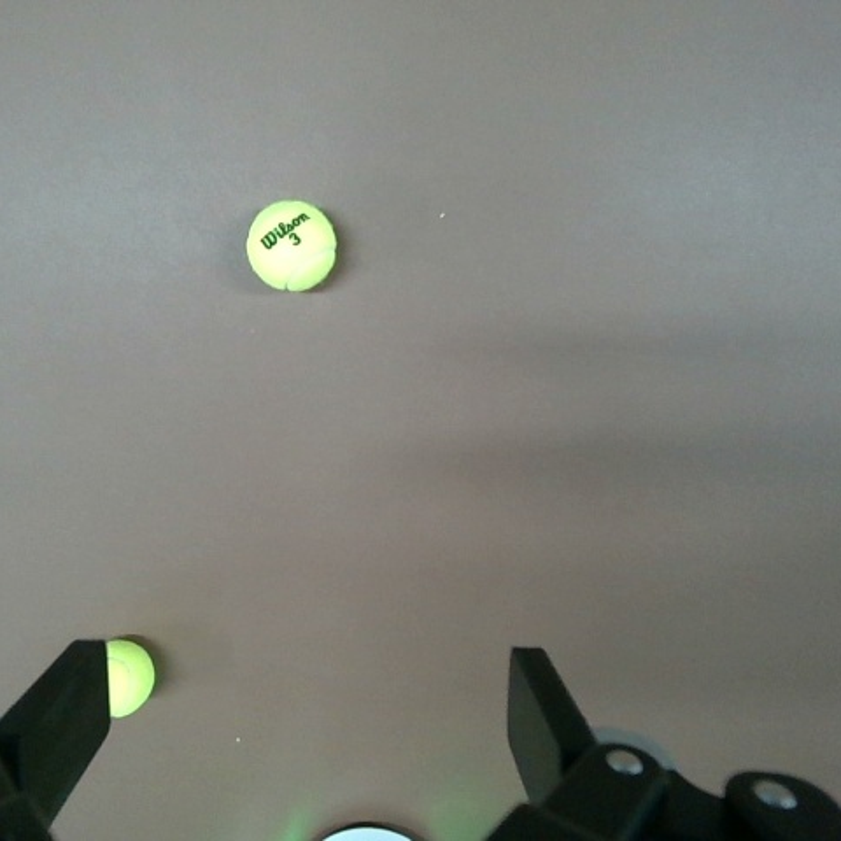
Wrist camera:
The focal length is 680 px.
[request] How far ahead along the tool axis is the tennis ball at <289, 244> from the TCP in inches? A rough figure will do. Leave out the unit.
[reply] 14
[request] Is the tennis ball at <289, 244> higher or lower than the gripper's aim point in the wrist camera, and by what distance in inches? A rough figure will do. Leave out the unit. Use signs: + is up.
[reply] 7
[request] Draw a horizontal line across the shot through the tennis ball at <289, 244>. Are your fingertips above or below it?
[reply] below
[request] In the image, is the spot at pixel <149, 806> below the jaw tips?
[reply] yes
